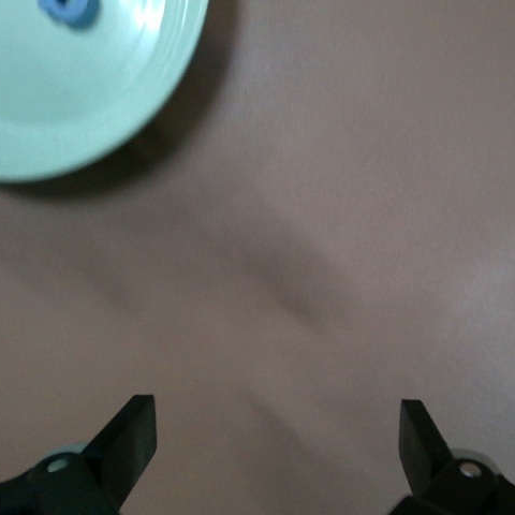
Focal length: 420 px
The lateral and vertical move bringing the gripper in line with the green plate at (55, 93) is 11.7 cm to the left and 14.4 cm up.
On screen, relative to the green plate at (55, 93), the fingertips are lower.
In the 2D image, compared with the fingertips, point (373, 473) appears lower.
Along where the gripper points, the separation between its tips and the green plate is 5.9 cm.
